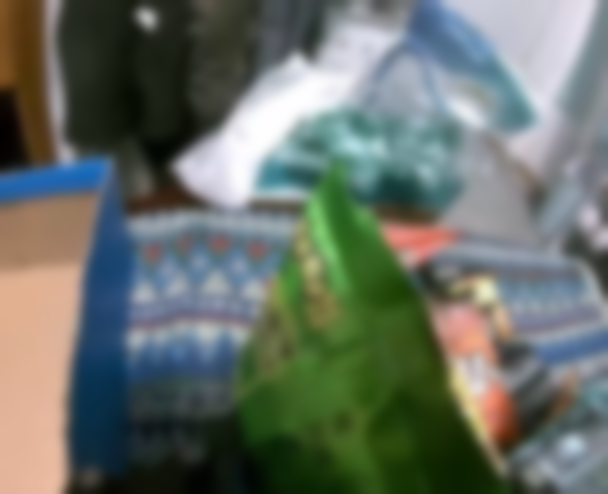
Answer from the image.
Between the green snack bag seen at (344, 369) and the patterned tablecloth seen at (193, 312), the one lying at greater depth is the patterned tablecloth.
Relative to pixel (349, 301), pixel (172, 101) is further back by 15 inches.
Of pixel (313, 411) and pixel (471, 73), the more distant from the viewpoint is pixel (471, 73).
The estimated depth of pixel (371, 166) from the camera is 16 inches.
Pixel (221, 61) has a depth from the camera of 16 inches.
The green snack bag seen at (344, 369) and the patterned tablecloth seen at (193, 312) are 9 inches apart.
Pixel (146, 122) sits 18 inches from the camera.
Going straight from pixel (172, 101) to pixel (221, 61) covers 4 inches.
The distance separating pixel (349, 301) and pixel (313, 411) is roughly 1 inch.
